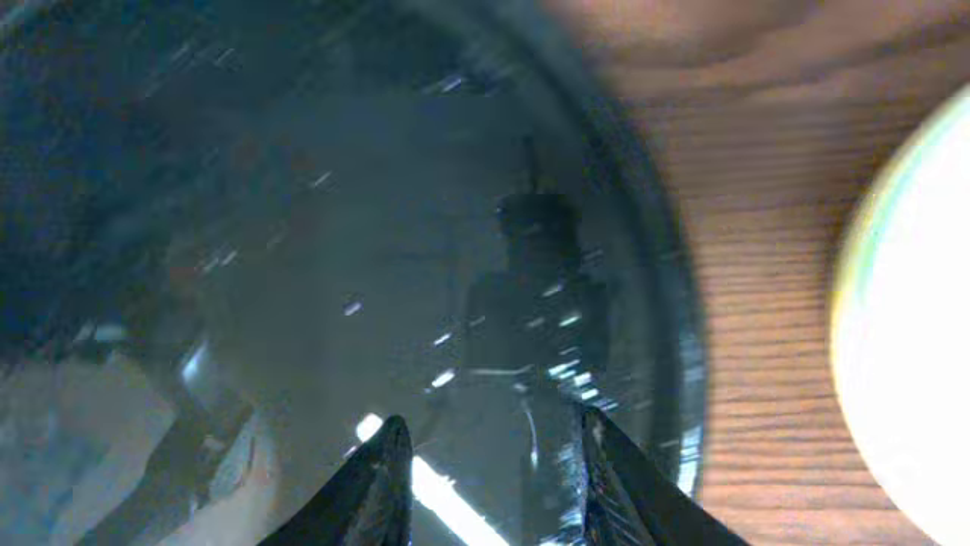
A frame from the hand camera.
(1) In order to align with the pale plate located at x=910, y=334, should the arm translate left or right?
Solution: right
(2) By how much should the gripper move forward to bring its tips level with the pale plate located at x=910, y=334?
Solution: 0.074 m
